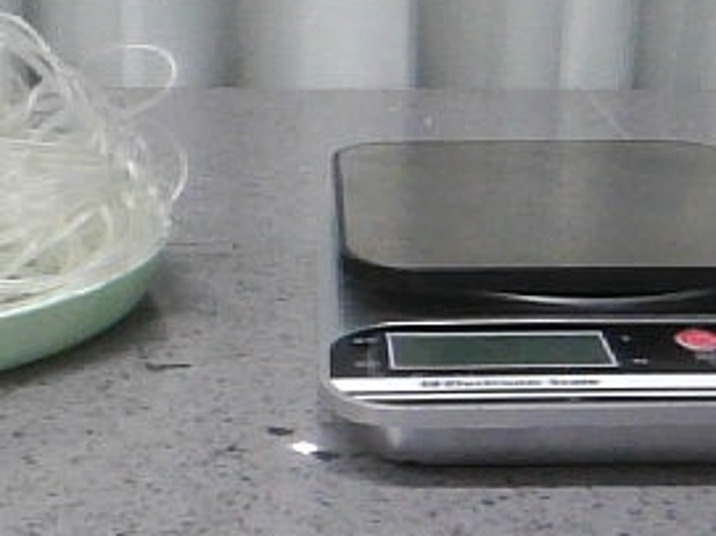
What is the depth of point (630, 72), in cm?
80.3
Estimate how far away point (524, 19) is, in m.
0.809
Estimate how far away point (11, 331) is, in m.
0.345
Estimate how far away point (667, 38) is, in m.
0.803
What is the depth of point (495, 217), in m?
0.850
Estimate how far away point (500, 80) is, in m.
0.830
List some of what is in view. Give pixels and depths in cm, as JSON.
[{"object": "silver black kitchen scale", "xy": [529, 302], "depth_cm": 34.7}]
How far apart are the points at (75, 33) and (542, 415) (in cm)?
61.8
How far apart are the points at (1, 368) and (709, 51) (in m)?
0.610
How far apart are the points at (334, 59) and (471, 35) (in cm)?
11.2
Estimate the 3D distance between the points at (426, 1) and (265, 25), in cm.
10.3
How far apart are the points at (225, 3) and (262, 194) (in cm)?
12.6
